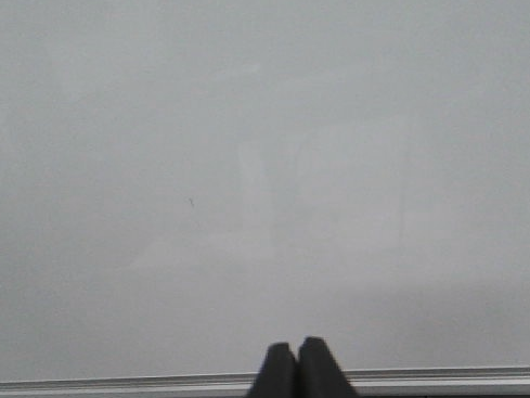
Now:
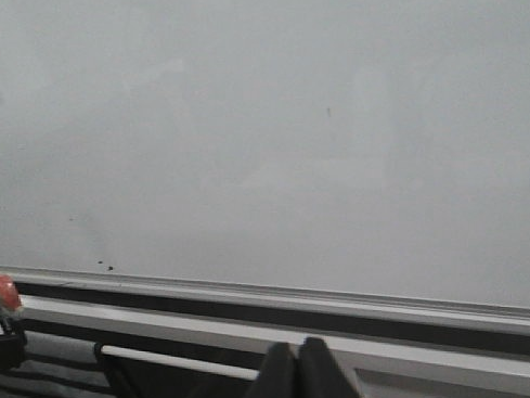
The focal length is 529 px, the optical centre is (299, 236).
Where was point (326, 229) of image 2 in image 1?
[210, 309]
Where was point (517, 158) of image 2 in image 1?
[377, 228]
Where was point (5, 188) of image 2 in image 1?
out of view
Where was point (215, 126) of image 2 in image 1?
[85, 215]
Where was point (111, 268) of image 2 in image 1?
out of view
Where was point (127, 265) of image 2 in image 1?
out of view
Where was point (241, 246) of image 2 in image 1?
[123, 336]
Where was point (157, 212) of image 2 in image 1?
[28, 308]
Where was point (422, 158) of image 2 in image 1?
[293, 234]
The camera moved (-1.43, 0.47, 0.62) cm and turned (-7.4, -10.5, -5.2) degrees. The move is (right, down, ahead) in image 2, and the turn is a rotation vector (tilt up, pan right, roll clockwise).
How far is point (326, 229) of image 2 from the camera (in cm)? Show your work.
In image 1: (210, 309)
Lens distortion: small
With the camera's turn undone = (210, 309) rotated by (7.4, 10.5, 5.2) degrees = (305, 236)
Disparity in x = 305 − 326 = -21 px
Pixels from centre = 305 − 299 = 6 px
Depth = (focal length × move right − pixels from centre × move ahead) / disparity = (529 × (-1.43) − 6 × 0.62) / (-21) = (-756.47 − 3.72) / (-21) = -760.19 / (-21) = 36.2 cm
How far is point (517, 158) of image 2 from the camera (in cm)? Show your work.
In image 1: (377, 228)
Lens distortion: small
With the camera's turn undone = (377, 228) rotated by (7.4, 10.5, 5.2) degrees = (485, 169)
Disparity in x = 485 − 517 = -32 px
Pixels from centre = 485 − 299 = 186 px
Depth = (focal length × move right − pixels from centre × move ahead) / disparity = (529 × (-1.43) − 186 × 0.62) / (-32) = (-756.47 − 115.32) / (-32) = -871.79 / (-32) = 27.2 cm
